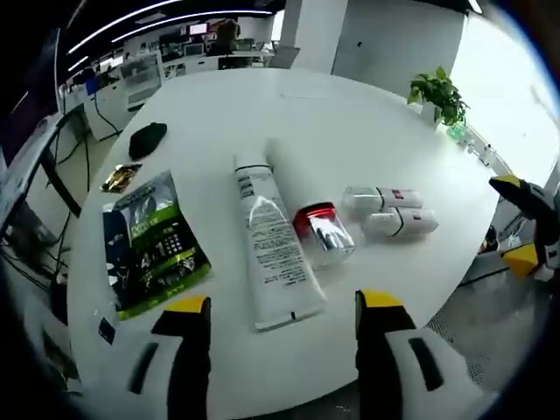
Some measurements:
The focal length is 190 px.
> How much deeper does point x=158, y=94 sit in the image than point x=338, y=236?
Roughly 32.3 cm.
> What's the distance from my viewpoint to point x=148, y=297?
Roughly 12.1 cm.
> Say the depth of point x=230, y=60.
Roughly 169.7 cm.
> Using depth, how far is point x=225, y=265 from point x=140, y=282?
Roughly 9.1 cm.
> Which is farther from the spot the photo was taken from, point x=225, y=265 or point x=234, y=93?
Point x=234, y=93.
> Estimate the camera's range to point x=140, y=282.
Roughly 12.8 cm.
